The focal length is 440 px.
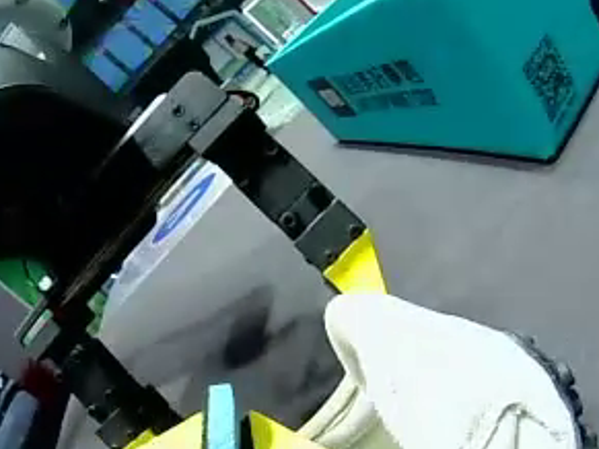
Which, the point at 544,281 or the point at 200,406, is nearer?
the point at 544,281

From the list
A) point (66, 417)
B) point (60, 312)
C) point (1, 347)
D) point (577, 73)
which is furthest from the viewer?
point (1, 347)

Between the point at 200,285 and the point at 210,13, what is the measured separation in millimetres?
7477

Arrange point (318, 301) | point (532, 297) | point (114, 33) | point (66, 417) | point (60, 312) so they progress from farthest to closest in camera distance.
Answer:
1. point (114, 33)
2. point (66, 417)
3. point (318, 301)
4. point (532, 297)
5. point (60, 312)

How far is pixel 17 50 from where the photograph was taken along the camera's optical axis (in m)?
0.102

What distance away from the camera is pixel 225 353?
395 millimetres

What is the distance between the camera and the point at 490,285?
0.740 feet

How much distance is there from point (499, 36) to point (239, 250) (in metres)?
0.435

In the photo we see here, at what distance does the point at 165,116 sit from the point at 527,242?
201 mm

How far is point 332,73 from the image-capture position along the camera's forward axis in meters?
0.404

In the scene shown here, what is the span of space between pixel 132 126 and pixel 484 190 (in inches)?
9.41

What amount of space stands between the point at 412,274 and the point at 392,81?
15.5cm

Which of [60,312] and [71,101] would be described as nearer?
[71,101]

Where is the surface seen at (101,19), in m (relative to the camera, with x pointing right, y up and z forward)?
(-3.217, 3.603, 6.348)

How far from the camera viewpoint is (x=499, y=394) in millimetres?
82

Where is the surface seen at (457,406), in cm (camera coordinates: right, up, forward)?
(3.4, -3.7, 8.1)

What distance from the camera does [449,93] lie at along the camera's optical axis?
28.6cm

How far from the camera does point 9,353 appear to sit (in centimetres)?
389.6

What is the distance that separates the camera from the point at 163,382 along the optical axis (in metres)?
0.445

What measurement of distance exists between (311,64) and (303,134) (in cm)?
32.3

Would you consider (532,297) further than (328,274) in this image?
Yes

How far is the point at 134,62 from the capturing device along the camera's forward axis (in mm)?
6704

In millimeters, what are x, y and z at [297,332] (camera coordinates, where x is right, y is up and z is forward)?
(-1, -85, 337)
